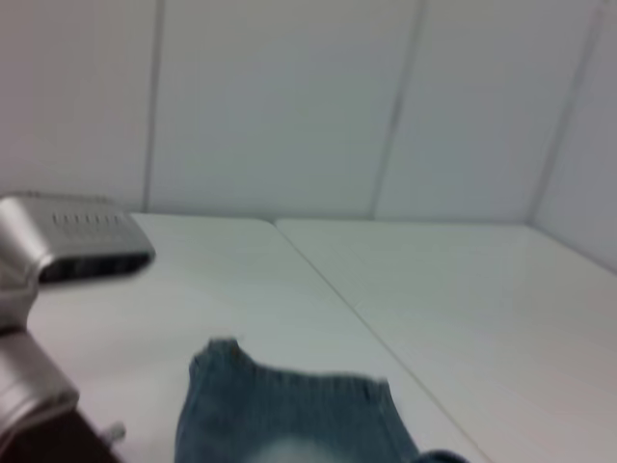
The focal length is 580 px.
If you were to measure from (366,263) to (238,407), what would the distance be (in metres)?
0.39

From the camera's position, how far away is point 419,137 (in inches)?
37.71

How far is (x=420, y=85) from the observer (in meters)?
0.91

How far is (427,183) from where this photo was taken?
3.305 ft

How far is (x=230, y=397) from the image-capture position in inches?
19.05

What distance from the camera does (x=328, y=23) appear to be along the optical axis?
0.81 meters

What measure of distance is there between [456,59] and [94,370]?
704mm

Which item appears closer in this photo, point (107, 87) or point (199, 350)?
point (199, 350)

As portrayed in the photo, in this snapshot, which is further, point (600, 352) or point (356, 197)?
point (356, 197)

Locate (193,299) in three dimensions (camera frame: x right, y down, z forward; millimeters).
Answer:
(-132, 72, 637)

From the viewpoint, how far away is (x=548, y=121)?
1.06 m

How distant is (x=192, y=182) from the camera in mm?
828

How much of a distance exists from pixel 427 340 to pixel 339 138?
1.192 feet

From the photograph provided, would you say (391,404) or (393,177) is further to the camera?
(393,177)

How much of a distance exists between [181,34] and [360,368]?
1.518 feet

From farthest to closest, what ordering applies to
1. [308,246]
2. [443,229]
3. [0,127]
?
[443,229] → [308,246] → [0,127]

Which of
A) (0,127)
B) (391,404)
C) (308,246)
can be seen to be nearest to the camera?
(391,404)

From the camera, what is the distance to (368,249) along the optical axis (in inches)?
34.41

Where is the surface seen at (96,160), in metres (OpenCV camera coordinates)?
(-0.282, -0.094, 0.762)

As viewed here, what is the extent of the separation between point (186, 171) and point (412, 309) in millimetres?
362

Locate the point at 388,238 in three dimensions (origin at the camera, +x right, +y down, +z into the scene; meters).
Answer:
(0.117, 0.009, 0.933)

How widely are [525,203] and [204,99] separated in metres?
0.66

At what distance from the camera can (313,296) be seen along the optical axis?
0.70 metres
